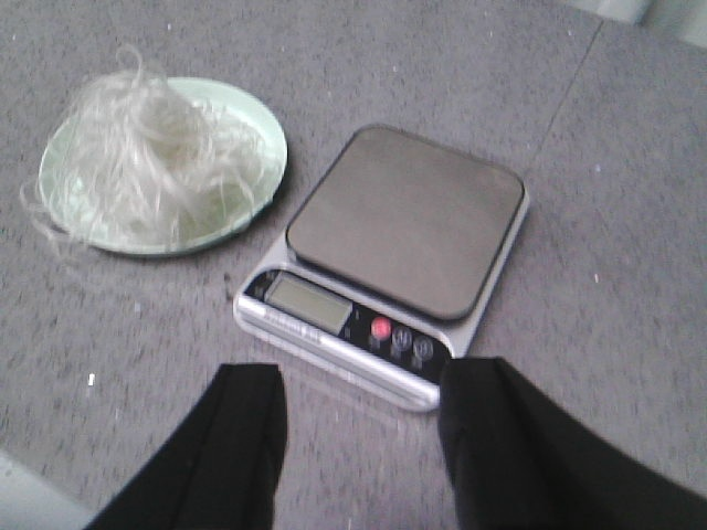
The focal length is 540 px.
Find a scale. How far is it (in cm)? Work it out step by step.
Location: (373, 284)
Endpoints: (299, 213), (485, 303)
Apparent span = √((485 - 299)² + (303 - 213)²) = 207 px
True span ≈ 14.0 cm
Distance from the camera = focal length × true span / apparent span = 540 × 14.0 / 207 = 36.5 cm
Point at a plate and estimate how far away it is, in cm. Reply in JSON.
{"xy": [239, 104], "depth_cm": 46.7}
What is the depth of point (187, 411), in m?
0.33
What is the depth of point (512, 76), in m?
0.53
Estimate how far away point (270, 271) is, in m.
0.36
